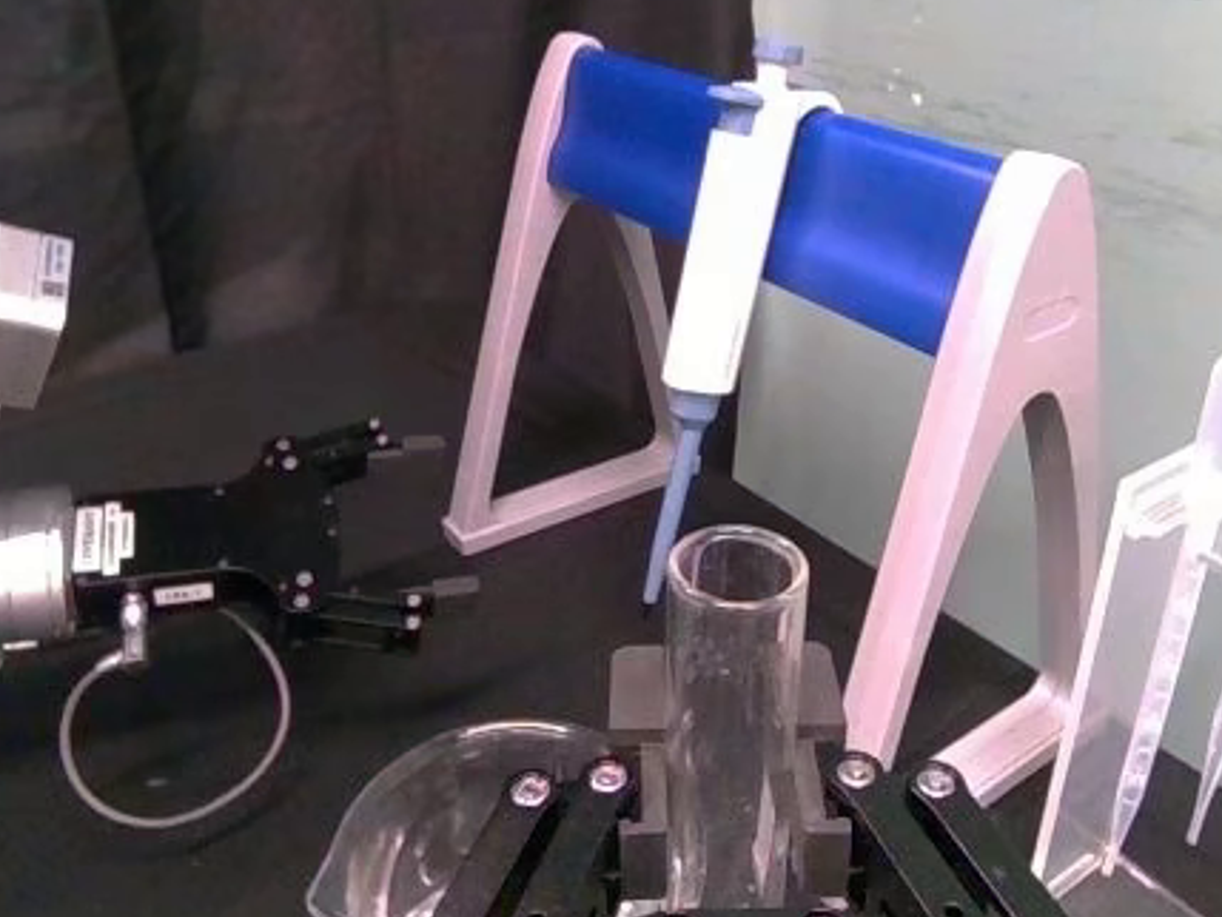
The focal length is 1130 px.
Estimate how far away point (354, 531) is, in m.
0.635
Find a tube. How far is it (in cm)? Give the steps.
Location: (736, 576)
Endpoints: (668, 718), (796, 720)
Size in the image = √((796 - 668)² + (720 - 718)²) = 128 px
Physical size ≈ 1.6 cm
Distance from the camera = focal length × physical size / size in the image = 1130 × 1.6 / 128 = 14.1 cm
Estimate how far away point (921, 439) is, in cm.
37.4
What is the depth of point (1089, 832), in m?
0.408
